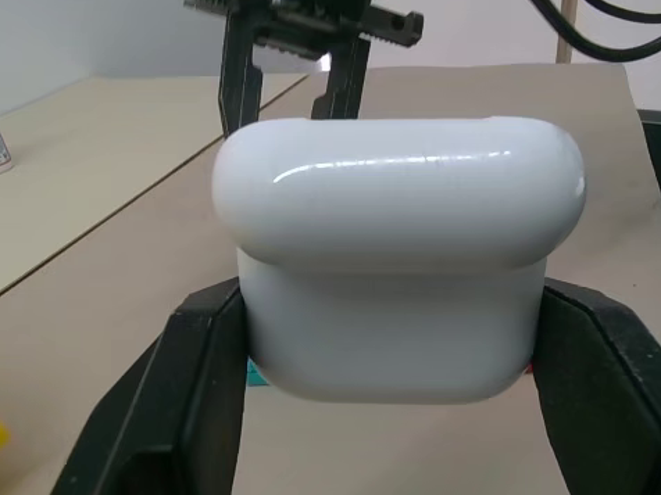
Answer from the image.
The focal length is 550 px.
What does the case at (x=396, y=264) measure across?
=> 4.6 centimetres or so.
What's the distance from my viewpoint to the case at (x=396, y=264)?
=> It's about 7.6 centimetres away.
